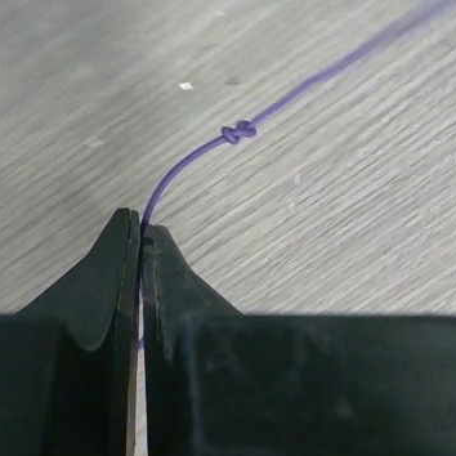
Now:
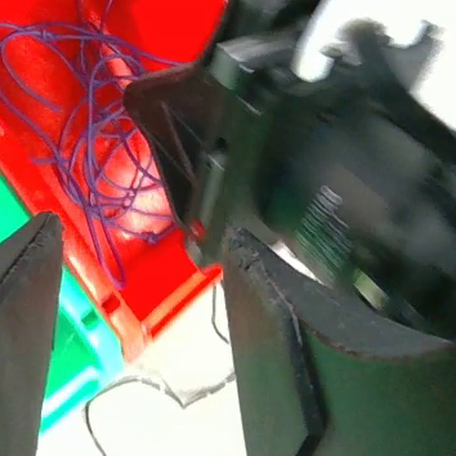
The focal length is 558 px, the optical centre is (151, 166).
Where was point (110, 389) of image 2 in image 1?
out of view
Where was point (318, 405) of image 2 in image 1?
on the gripper
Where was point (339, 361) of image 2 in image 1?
on the gripper
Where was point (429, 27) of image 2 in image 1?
out of view
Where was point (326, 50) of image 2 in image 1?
out of view
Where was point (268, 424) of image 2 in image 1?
on the gripper
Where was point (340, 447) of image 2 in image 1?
on the gripper
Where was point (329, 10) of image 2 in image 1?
out of view
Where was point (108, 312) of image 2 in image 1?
out of view
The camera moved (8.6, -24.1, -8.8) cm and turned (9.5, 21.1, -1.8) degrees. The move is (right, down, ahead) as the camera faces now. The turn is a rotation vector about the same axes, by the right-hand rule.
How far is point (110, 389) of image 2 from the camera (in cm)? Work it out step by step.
Same point in image 1: out of view, so can't triangulate
Depth by eye ≈ 30.5 cm
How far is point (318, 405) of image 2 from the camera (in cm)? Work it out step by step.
Same point in image 1: it moves with the camera, so can't triangulate
Depth by eye ≈ 6.5 cm
